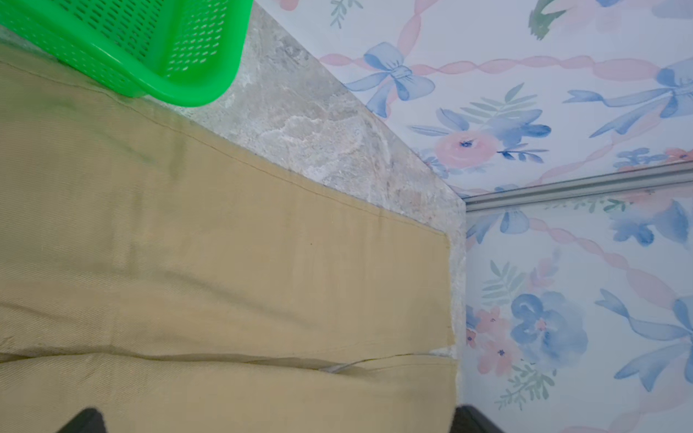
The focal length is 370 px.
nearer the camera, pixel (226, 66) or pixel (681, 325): Pixel (226, 66)
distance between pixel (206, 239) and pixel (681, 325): 83.3 centimetres
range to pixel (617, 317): 81.4 centimetres
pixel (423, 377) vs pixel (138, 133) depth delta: 35.3 centimetres
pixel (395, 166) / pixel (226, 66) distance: 44.8 centimetres
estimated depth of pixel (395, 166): 70.0 centimetres
